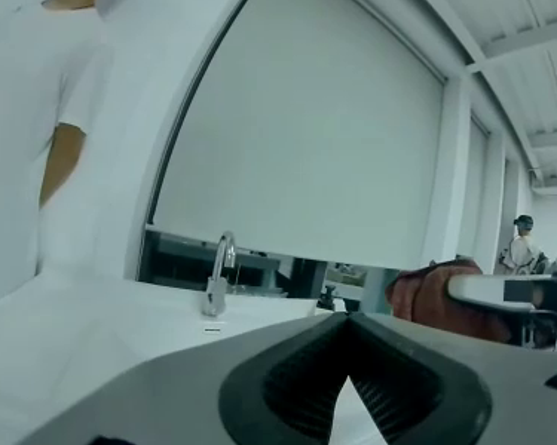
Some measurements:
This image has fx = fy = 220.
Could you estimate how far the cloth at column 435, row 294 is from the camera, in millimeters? approx. 184 millimeters
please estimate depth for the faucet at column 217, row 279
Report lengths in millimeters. approx. 575 millimeters
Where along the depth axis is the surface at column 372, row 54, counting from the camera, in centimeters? approx. 102.9 centimeters
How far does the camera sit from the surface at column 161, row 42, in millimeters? approx. 567 millimeters
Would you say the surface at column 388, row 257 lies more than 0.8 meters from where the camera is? yep
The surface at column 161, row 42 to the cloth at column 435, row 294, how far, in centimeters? approx. 90.7 centimeters
